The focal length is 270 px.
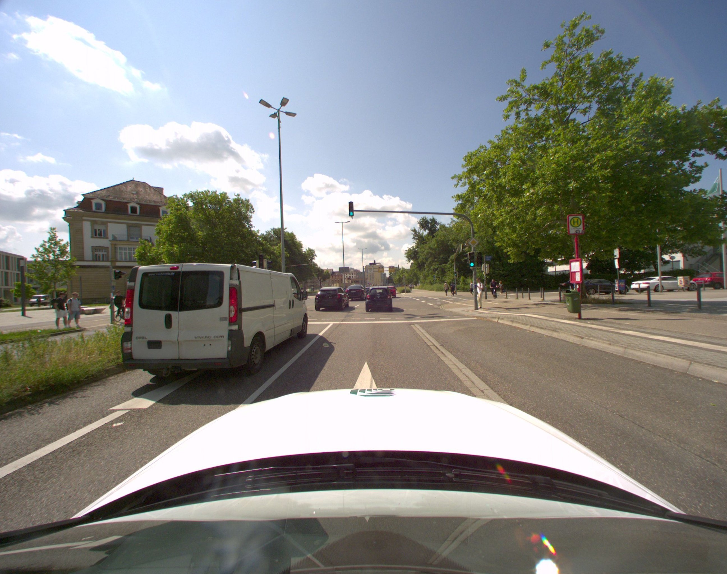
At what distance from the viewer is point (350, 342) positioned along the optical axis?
24.8 ft

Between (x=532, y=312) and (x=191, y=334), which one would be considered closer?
(x=191, y=334)

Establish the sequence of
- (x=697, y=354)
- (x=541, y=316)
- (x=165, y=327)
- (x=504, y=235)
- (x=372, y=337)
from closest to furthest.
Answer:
(x=165, y=327) → (x=697, y=354) → (x=372, y=337) → (x=541, y=316) → (x=504, y=235)

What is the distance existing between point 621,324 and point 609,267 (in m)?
41.0

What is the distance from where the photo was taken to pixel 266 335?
5280 mm

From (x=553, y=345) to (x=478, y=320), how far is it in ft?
16.0

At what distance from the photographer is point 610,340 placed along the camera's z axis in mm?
5491

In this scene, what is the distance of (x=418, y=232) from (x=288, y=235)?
3375 centimetres

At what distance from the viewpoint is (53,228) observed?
32.0 metres

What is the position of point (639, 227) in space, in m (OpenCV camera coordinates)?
(13.43, -2.84, 13.49)

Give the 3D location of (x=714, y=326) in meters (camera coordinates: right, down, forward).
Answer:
(7.82, 0.93, 6.15)

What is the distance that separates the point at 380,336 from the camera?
8.36 metres

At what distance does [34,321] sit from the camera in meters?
17.2

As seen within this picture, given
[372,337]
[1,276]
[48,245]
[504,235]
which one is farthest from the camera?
[1,276]

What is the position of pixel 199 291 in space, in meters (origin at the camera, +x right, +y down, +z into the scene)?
(-3.81, 0.13, 6.13)

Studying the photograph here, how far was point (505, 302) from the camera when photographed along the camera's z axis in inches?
710

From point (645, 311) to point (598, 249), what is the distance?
9279mm

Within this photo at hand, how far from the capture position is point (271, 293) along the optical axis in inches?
224

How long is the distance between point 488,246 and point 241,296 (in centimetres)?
3736

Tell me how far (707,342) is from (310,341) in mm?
8364

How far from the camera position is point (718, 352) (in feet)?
14.3

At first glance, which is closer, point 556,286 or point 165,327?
point 165,327
